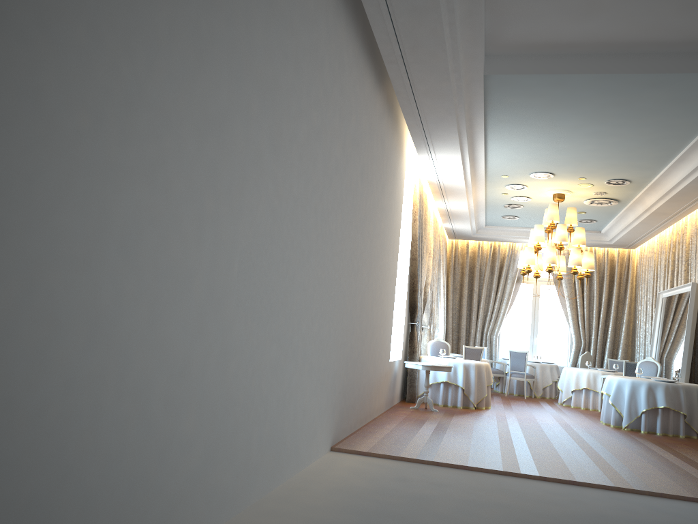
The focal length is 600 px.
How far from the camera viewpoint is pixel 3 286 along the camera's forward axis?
6.18ft

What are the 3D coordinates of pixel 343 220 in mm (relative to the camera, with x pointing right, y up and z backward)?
(-51, 414, -6076)

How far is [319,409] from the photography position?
562 centimetres

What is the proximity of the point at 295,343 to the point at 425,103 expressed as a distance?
13.1 feet

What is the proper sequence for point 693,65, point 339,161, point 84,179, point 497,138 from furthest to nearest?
point 497,138
point 693,65
point 339,161
point 84,179

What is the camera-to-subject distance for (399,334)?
35.9 feet

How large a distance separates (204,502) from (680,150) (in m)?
8.65

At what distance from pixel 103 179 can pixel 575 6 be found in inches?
209

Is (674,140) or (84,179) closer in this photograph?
(84,179)

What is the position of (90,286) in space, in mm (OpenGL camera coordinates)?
(-980, -94, -2296)

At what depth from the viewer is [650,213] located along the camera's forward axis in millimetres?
12063

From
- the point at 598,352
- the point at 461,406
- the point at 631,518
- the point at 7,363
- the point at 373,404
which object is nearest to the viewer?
the point at 7,363

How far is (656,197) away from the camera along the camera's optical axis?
36.9ft

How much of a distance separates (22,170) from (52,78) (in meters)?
0.34

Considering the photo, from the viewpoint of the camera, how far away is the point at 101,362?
2386 millimetres

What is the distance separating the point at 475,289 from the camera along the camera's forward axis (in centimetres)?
1696

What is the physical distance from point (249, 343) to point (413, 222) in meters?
7.52

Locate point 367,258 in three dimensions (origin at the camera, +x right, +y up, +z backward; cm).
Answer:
(22, 4, -732)

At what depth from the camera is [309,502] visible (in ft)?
14.0

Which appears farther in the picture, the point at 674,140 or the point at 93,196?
the point at 674,140

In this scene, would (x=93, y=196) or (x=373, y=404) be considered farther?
(x=373, y=404)

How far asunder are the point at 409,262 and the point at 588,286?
755cm

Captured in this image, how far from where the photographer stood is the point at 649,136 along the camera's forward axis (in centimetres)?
863
